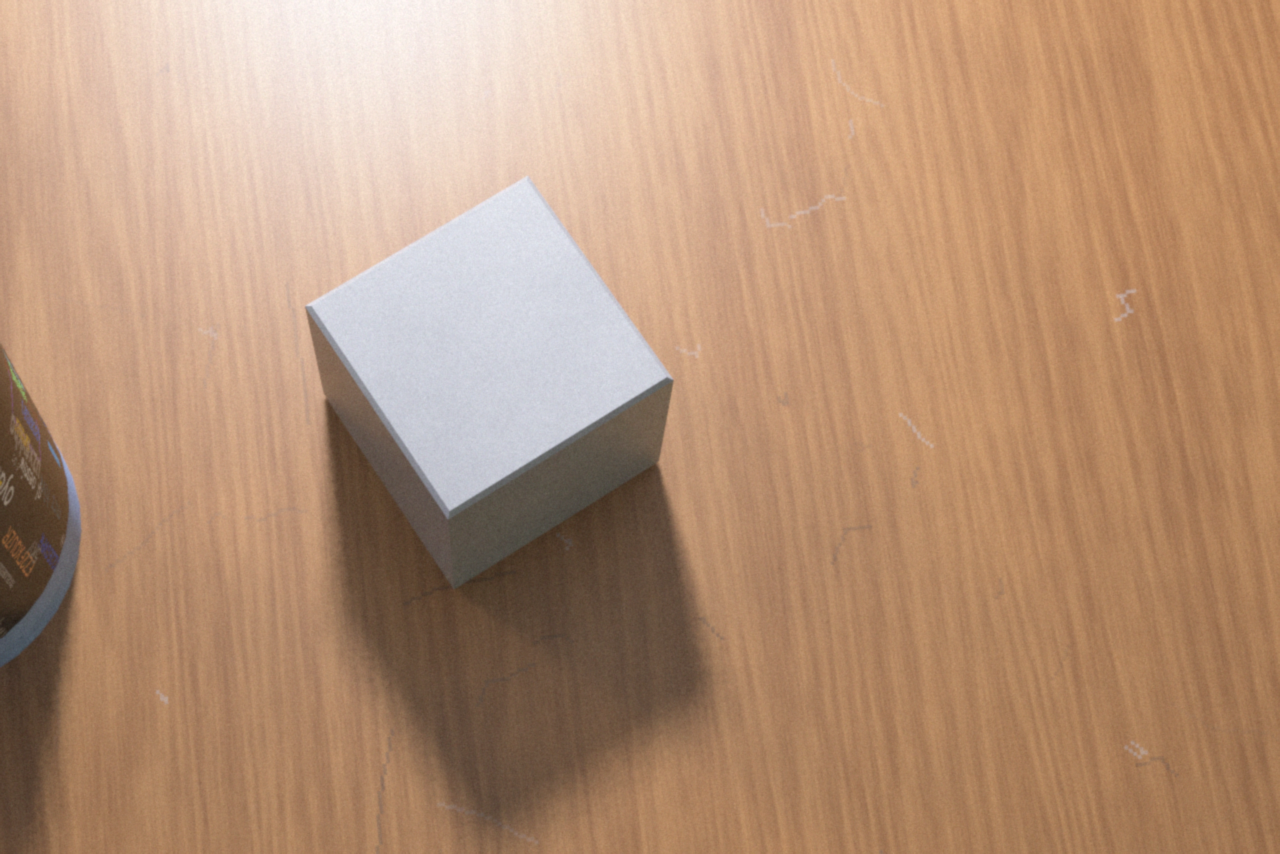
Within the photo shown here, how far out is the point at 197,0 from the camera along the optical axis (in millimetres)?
533

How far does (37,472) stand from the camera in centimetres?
44.7

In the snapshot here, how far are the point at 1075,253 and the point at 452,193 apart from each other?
0.444 feet

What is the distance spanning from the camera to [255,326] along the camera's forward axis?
0.508 metres

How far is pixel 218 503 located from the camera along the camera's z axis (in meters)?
0.495

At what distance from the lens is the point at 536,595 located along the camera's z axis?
1.615 feet

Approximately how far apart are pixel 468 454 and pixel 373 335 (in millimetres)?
30

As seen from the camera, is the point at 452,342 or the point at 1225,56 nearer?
the point at 452,342

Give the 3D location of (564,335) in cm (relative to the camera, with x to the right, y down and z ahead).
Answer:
(-1.4, -1.7, 45.7)

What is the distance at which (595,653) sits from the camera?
1.604 feet

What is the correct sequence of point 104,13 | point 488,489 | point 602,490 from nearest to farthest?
point 488,489, point 602,490, point 104,13

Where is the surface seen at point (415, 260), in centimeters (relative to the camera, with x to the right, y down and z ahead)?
(-4.3, -3.2, 46.1)

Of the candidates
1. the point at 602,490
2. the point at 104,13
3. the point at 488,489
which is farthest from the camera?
the point at 104,13

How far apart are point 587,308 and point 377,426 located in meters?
0.046

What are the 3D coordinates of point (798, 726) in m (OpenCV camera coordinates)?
(0.032, 0.060, 0.486)

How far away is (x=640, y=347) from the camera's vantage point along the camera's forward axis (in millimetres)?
457

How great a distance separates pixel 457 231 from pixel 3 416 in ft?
0.311

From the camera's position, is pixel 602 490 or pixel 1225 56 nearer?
pixel 602 490

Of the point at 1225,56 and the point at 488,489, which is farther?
the point at 1225,56

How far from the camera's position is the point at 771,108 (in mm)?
531

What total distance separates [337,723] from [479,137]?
5.20 inches

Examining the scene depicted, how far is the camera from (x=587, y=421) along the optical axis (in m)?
0.452

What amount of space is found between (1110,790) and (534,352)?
0.147 m
